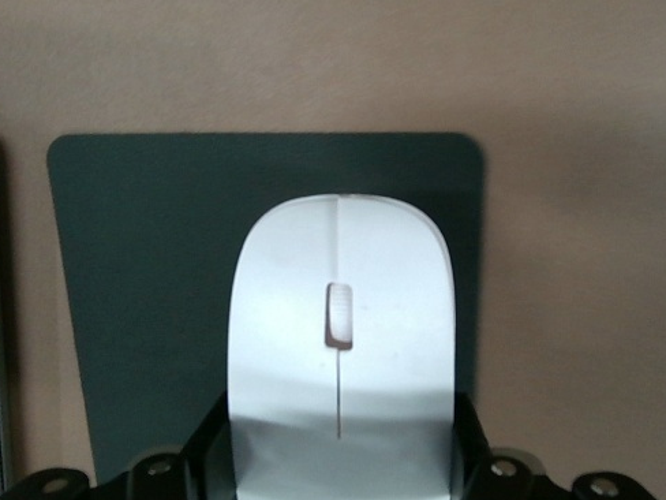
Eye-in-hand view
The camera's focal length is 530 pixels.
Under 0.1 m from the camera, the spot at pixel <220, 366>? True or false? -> False.
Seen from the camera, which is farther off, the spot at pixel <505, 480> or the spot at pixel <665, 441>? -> The spot at pixel <665, 441>.
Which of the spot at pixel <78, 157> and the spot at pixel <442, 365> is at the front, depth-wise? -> The spot at pixel <442, 365>.
